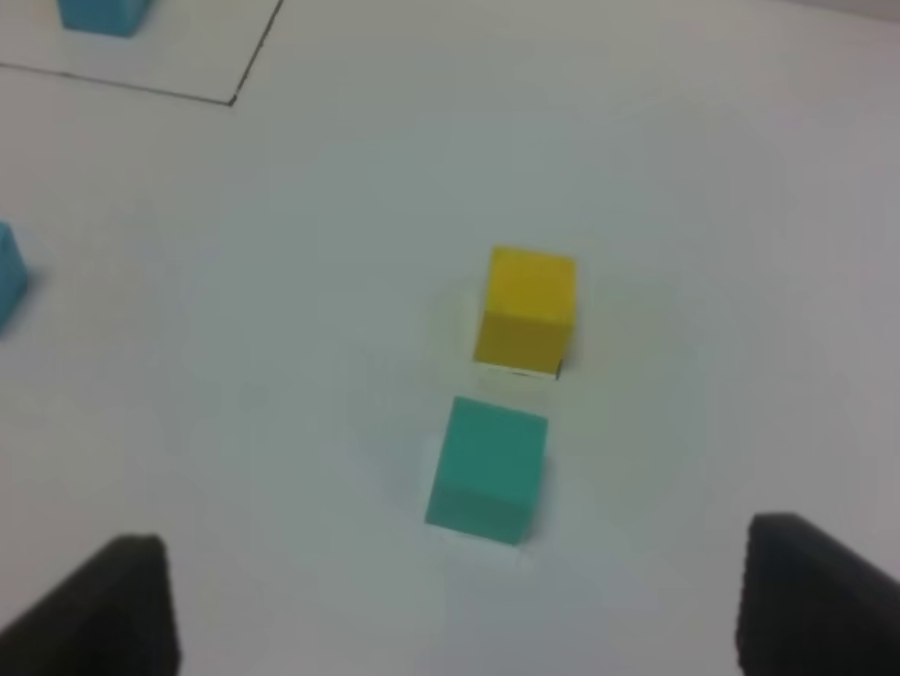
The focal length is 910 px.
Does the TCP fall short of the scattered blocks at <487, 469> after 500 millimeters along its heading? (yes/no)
No.
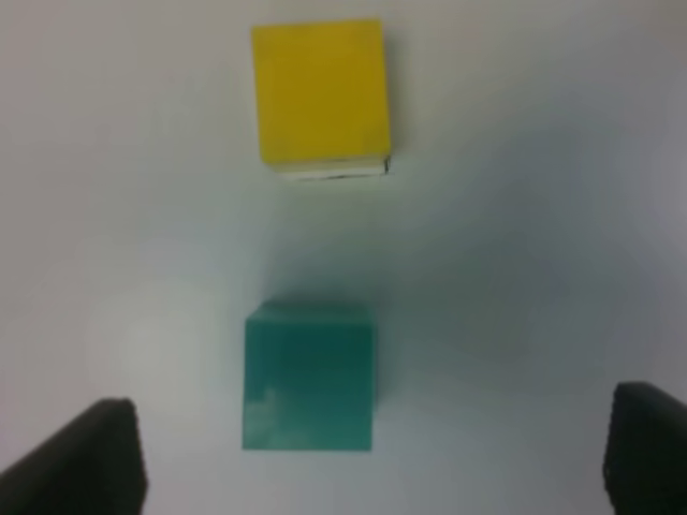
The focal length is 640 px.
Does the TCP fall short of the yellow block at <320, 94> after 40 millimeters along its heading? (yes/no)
Yes.
